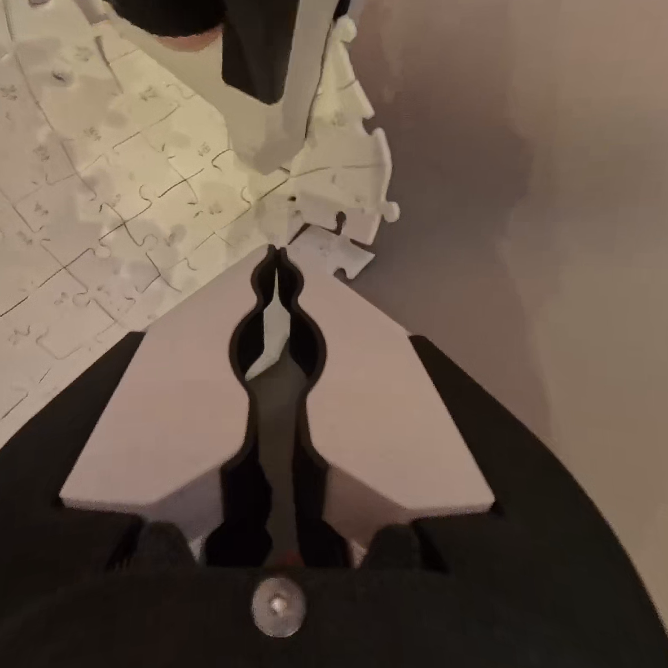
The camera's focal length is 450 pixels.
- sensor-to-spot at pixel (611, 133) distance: 0.136 meters.
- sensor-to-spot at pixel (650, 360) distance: 0.131 meters.
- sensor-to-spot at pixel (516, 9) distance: 0.146 meters.
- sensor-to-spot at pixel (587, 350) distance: 0.135 meters.
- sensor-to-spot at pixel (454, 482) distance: 0.072 meters.
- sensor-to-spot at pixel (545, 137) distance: 0.142 meters.
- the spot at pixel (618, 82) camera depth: 0.137 meters.
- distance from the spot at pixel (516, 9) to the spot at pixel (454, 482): 0.153 meters.
